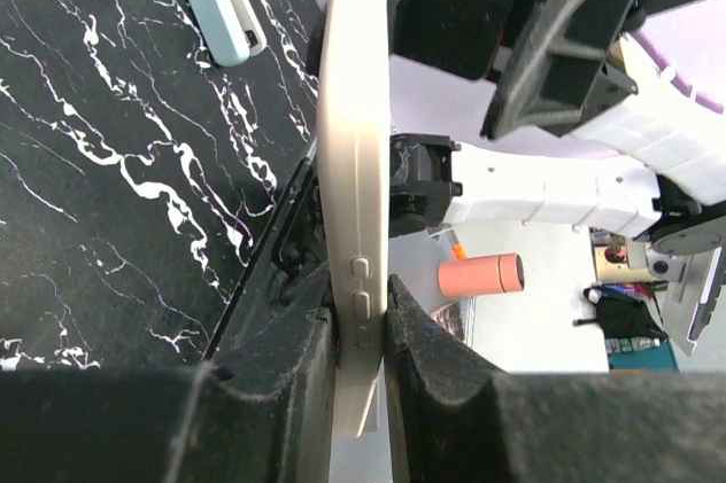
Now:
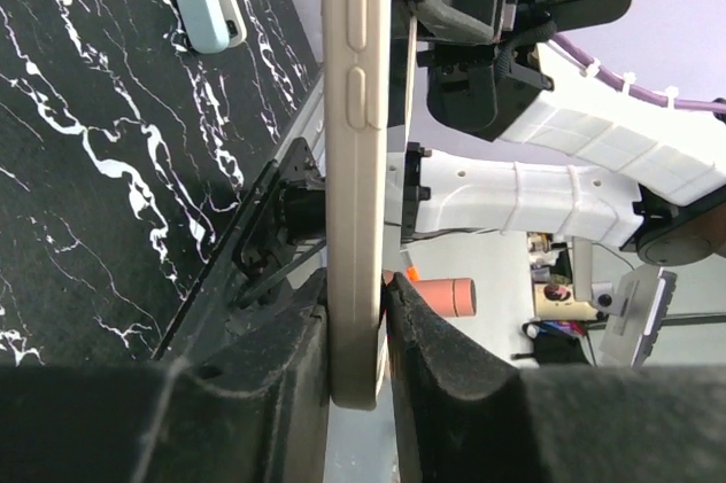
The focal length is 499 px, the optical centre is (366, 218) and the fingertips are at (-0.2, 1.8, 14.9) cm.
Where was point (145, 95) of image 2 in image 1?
[174, 116]
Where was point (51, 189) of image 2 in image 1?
[96, 218]
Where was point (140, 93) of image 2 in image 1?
[170, 115]
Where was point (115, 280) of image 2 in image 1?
[161, 292]
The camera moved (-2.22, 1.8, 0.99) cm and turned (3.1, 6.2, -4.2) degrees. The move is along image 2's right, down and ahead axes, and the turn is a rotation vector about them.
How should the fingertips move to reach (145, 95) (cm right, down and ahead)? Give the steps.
Same point in image 1: (174, 116)
Lens distortion: small
Corrected for the turn = (174, 116) rotated by (-3.1, -6.2, 4.2) degrees = (119, 123)
Shift in y = 123 − 95 = 28 px
Pixels from centre = 123 − 218 = -95 px
Depth = (focal length × move down − pixels from centre × move ahead) ÷ shift = (499 × 1.8 − (-95) × 0.99) ÷ 28 = (898.2 − (-94.05)) ÷ 28 = 992.25 ÷ 28 = 35.4 cm
Right of the camera ≈ -15.9 cm
Down from the camera ≈ -8.8 cm
From the fingertips = (right, down, depth) − fingertips = (-15.9, -8.8, 35.4) − (-0.2, 1.8, 14.9) = (-15.7, -10.6, 20.5) cm
Between the fingers? no
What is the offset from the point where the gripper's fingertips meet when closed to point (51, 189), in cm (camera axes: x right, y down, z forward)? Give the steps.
Same point in image 1: (96, 218)
Lens distortion: small
Corrected for the turn = (96, 218) rotated by (-3.1, -6.2, 4.2) degrees = (21, 223)
Shift in y = 223 − 189 = 34 px
Pixels from centre = 223 − 218 = 5 px
Depth = (focal length × move down − pixels from centre × move ahead) ÷ shift = (499 × 1.8 − 5 × 0.99) ÷ 34 = (898.2 − 4.95) ÷ 34 = 893.25 ÷ 34 = 26.3 cm
Right of the camera ≈ -16.9 cm
Down from the camera ≈ -1.5 cm
From the fingertips = (right, down, depth) − fingertips = (-16.9, -1.5, 26.3) − (-0.2, 1.8, 14.9) = (-16.7, -3.3, 11.4) cm
Between the fingers? no
